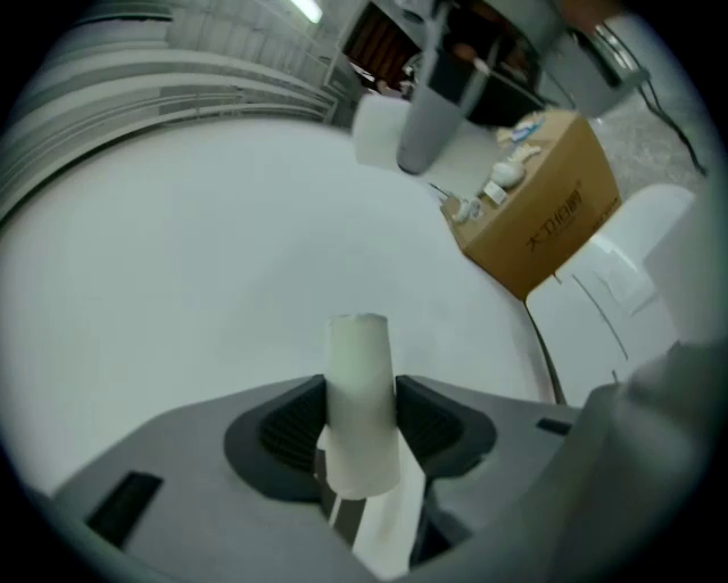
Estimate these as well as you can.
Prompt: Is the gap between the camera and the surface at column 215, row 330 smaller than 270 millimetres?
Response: yes

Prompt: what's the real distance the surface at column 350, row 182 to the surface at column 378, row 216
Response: about 209 millimetres

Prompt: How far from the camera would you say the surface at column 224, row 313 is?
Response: about 181 millimetres

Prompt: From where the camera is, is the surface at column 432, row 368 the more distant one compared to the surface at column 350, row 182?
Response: no

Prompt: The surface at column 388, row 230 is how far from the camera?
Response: about 455 millimetres

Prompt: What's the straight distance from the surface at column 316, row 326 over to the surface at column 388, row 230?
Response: about 339 millimetres

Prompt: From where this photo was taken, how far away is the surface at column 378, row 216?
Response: about 477 millimetres

